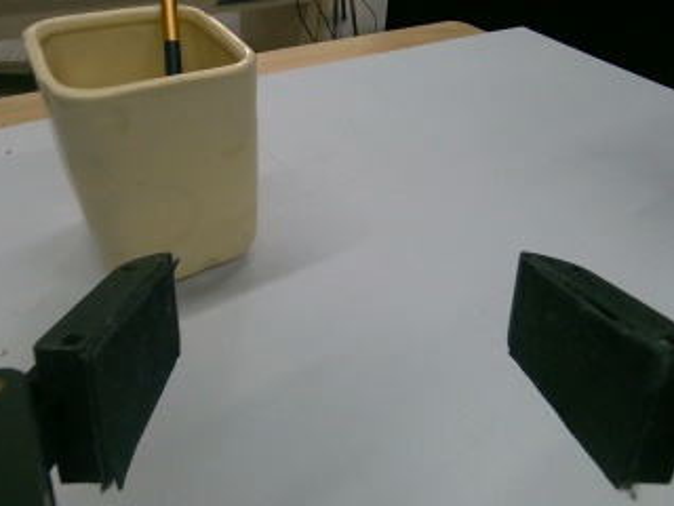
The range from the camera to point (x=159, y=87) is 159 mm.
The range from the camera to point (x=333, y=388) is 203 mm.
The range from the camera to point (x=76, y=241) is 247 mm.
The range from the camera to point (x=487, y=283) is 263 mm.
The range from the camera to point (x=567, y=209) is 323 mm.
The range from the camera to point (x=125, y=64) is 217 mm.
